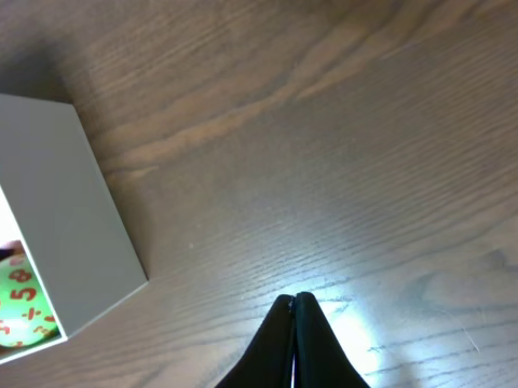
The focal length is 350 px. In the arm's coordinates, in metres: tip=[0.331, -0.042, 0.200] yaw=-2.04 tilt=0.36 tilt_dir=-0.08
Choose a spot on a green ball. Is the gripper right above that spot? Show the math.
Green ball: pixel (12, 317)
Going straight down, the gripper lands at: (329, 209)
Gap right in the picture ≈ -0.217 m
Gap up in the picture ≈ -0.067 m
Picture right, in the arm's axes = (cos(yaw), sin(yaw)) = (cos(-2.04), sin(-2.04)) = (-0.452, -0.892)
Picture up, in the arm's axes = (-sin(yaw), cos(yaw)) = (0.892, -0.452)
Move = gap right · picture right + gap up · picture up = -0.217 · (-0.452, -0.892) + (-0.067) · (0.892, -0.452) = (0.038, 0.224) m
Goal = tip + move = (0.331, -0.042) + (0.038, 0.224) = (0.369, 0.182) m
Length of the move = √(0.038² + 0.224²) = 0.227 m
Lined up (within 0.02 m)? 0.227 ≥ 0.02, so no
